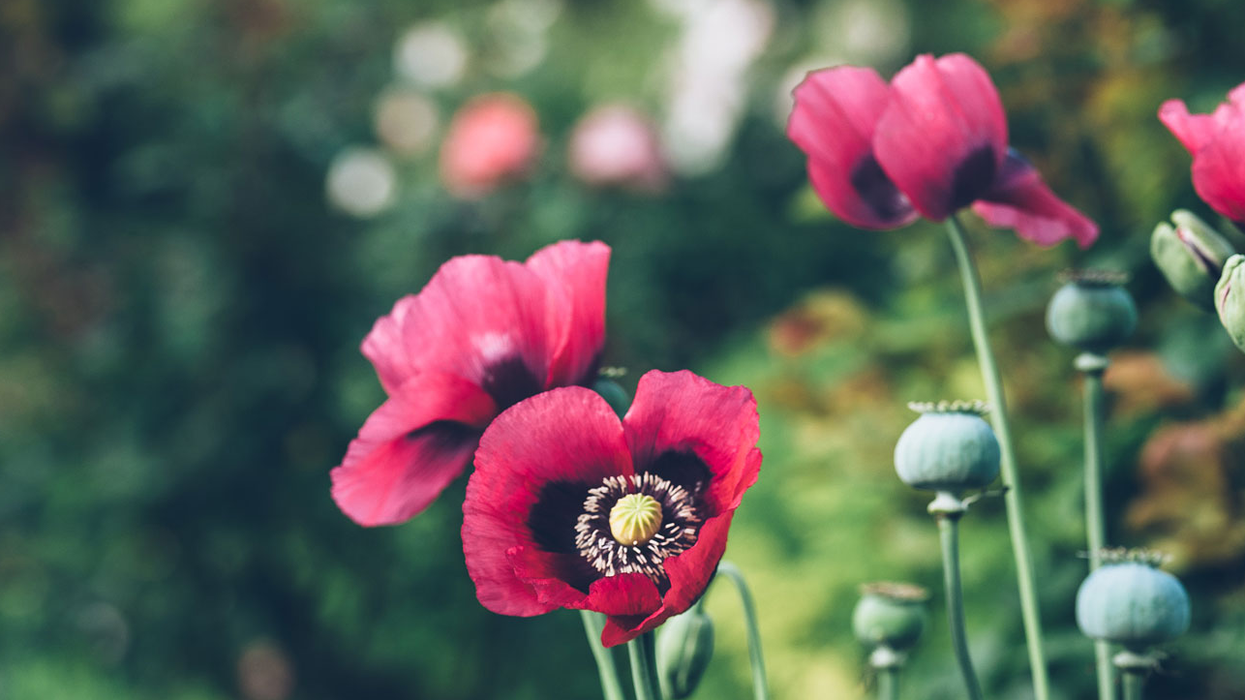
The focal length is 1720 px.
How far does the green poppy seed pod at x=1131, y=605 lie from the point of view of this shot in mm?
503mm
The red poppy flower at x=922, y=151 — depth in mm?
546mm
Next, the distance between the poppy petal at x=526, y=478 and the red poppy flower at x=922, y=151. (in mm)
172mm
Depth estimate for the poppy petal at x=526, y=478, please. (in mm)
481mm
